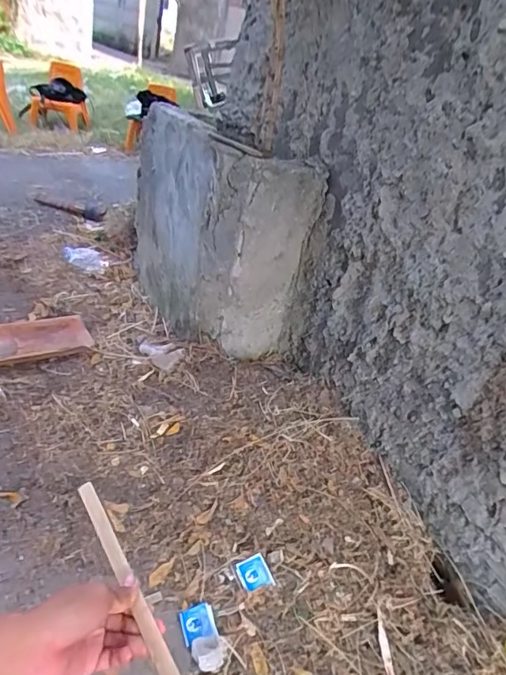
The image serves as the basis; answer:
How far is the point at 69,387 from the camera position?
51.68 inches

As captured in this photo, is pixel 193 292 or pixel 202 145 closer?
pixel 202 145

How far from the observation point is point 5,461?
3.562 ft

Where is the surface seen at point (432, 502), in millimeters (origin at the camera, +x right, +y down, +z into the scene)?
(398, 367, 1056)

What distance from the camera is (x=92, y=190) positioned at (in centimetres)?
232.2

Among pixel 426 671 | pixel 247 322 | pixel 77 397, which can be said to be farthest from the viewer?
pixel 247 322

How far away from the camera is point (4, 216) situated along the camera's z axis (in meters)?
2.043

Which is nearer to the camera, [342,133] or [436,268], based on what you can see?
[436,268]

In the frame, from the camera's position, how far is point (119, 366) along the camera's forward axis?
1.381 meters

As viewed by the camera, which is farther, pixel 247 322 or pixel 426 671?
pixel 247 322

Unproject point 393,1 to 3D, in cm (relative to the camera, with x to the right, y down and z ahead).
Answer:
(29.2, -69.5, 106.4)

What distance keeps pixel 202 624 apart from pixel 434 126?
3.416 ft

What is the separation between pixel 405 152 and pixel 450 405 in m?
0.540

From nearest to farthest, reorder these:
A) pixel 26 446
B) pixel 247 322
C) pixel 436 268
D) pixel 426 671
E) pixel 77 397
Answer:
pixel 426 671, pixel 436 268, pixel 26 446, pixel 77 397, pixel 247 322

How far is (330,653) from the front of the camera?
0.803 meters

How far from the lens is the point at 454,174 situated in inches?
37.70

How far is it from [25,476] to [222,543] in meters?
0.459

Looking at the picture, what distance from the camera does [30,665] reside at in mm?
374

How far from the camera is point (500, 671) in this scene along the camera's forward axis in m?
0.817

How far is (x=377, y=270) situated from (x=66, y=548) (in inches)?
35.32

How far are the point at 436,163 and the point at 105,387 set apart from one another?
94.6 cm

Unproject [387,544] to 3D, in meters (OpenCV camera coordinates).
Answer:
(0.285, 0.442, 1.007)

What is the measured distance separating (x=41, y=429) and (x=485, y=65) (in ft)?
3.941
